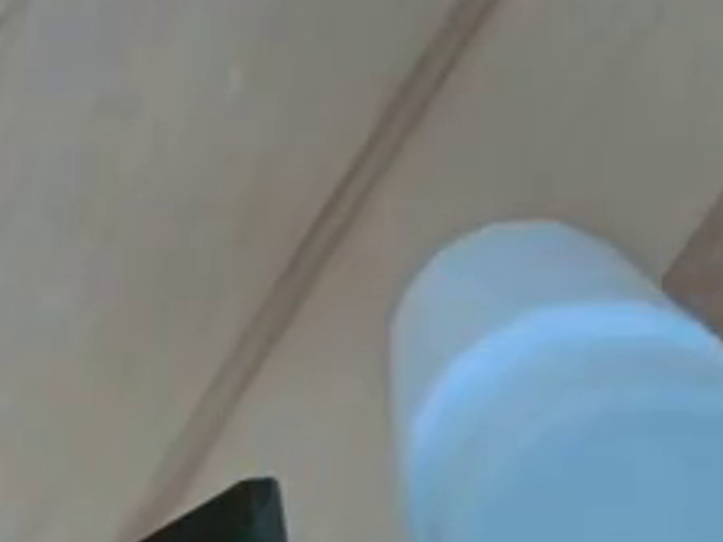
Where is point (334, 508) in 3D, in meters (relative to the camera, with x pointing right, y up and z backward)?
(-0.004, -0.035, -0.154)

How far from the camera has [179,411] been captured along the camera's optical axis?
0.15 metres

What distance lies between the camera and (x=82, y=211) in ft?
0.48

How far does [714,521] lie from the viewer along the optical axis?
84 millimetres

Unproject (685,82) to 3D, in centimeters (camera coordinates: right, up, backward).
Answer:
(4.6, 2.7, -14.4)

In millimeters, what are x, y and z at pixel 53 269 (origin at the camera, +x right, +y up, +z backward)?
(-41, 0, -146)

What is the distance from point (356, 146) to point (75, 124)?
0.04 meters

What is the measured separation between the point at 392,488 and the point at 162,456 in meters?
0.03

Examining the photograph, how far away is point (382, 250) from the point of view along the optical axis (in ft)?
0.48

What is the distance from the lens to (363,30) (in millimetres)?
141

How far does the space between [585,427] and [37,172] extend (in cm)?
8.9

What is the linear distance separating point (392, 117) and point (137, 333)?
46 mm

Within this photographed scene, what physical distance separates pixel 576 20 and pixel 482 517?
8.2 cm

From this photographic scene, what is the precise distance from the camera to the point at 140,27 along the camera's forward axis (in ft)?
0.46

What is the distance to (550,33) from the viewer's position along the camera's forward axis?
0.14 m

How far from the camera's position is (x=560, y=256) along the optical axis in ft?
0.42

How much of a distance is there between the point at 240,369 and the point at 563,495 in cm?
7.4

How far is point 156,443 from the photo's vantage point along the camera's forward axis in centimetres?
15.1
